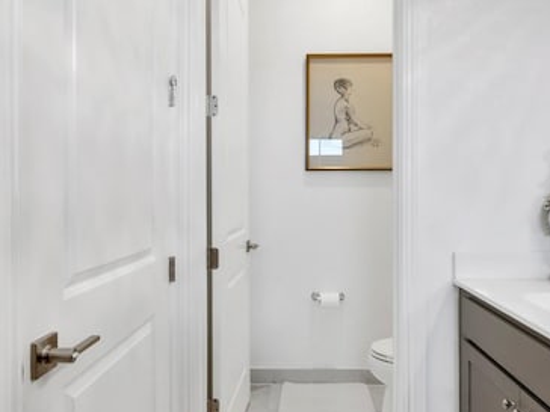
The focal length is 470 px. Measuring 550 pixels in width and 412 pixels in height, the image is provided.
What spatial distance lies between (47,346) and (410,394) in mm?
1297

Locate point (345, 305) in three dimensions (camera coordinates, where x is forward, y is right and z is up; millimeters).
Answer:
(2876, 432, -607)

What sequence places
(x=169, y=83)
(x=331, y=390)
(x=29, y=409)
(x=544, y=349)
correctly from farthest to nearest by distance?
(x=331, y=390), (x=169, y=83), (x=544, y=349), (x=29, y=409)

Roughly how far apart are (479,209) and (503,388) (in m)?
0.64

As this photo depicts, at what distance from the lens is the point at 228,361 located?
79.4 inches

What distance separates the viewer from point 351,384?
2.85 metres

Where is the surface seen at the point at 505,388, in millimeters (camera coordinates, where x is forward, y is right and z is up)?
(1299, 642, -508)

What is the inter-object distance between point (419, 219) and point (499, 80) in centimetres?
58

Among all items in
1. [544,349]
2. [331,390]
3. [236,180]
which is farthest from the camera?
[331,390]

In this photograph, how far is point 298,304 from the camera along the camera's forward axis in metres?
2.89

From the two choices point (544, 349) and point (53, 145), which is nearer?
point (53, 145)

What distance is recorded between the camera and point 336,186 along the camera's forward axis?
287 centimetres

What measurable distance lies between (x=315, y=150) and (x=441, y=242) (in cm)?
131

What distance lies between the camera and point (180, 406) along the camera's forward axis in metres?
1.67

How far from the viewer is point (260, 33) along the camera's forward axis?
2871 mm

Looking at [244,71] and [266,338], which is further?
[266,338]

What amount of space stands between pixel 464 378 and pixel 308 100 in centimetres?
181

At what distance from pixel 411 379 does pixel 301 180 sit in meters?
1.46

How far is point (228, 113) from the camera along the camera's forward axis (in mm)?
2037

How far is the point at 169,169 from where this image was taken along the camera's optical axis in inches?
62.3

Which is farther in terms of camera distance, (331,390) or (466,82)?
(331,390)

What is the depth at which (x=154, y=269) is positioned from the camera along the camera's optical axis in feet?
4.71

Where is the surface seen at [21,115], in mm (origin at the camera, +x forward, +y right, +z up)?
(780, -412, 148)
